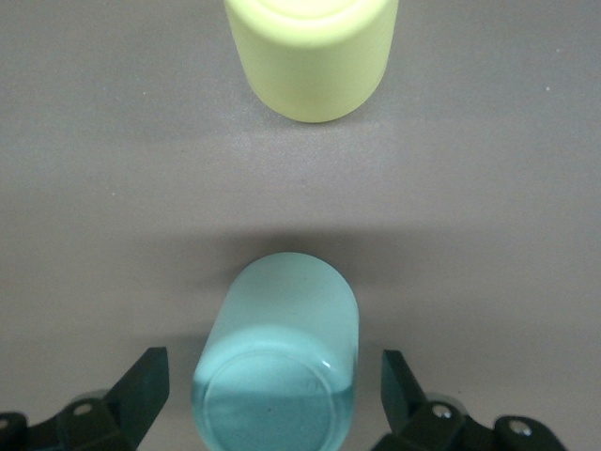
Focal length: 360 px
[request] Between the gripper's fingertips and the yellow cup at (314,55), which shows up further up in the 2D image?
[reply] the yellow cup at (314,55)
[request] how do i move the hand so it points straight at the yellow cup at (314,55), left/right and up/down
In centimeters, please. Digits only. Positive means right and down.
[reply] [1.4, -12.0]
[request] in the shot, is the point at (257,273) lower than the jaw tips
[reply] no
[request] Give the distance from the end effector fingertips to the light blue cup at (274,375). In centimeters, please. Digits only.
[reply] 4.7
